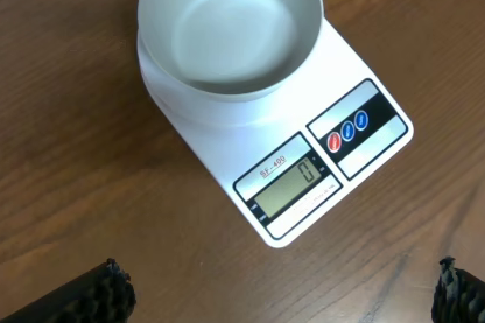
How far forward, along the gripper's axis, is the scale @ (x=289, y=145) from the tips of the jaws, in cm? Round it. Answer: It's 20 cm.
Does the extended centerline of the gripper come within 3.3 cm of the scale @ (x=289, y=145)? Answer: Nope
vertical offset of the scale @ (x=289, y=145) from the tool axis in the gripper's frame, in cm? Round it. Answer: Move the gripper 5 cm down.
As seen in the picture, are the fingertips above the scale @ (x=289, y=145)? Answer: Nope.
